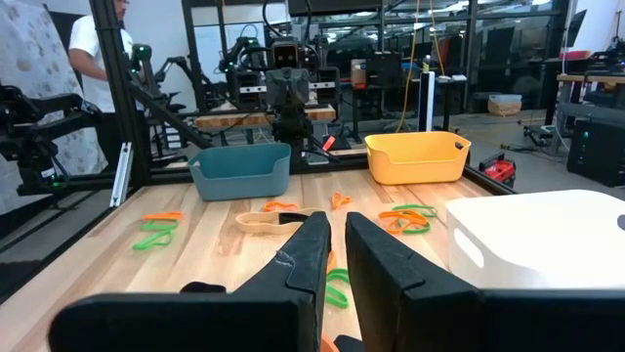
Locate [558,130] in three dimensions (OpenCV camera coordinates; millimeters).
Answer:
(2683, -473, 3431)

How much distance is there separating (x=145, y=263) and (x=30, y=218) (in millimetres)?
3261

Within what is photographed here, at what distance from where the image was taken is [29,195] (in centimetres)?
71.4

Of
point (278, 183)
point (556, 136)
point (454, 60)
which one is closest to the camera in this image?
point (278, 183)

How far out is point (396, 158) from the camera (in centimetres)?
75.5

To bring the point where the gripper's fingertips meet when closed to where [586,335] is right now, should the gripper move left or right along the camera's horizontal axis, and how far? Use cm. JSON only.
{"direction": "right", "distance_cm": 2.1}

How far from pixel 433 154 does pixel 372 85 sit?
301.5cm

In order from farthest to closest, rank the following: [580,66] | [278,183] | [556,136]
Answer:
[556,136] > [580,66] > [278,183]

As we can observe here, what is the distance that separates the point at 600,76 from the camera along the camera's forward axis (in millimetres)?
2818

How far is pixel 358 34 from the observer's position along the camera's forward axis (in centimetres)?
374.8

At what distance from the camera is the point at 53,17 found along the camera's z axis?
3.200 m

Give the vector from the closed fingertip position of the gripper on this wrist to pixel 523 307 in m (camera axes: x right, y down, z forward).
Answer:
(0.013, -0.003, -0.074)

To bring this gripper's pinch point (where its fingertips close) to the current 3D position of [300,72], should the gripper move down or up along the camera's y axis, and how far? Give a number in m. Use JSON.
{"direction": "up", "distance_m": 0.192}

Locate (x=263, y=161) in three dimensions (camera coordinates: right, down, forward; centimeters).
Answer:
(-11.3, -2.8, 74.1)

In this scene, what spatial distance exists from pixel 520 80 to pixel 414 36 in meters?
1.866

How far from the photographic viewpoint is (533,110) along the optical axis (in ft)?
15.104

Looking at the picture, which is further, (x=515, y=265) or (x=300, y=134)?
(x=300, y=134)

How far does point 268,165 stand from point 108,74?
1.282 feet

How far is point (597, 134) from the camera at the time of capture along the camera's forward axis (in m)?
2.696

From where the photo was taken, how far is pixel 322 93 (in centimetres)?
60.4

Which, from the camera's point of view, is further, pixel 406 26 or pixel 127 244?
pixel 406 26

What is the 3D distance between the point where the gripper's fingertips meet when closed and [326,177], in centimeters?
62.6

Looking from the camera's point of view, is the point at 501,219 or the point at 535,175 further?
the point at 535,175

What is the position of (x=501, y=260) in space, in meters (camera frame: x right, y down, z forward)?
(0.162, 0.074, 0.270)

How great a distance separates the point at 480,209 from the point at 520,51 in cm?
509.9

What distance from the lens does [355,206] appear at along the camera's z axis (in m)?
0.572

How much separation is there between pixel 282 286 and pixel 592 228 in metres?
0.470
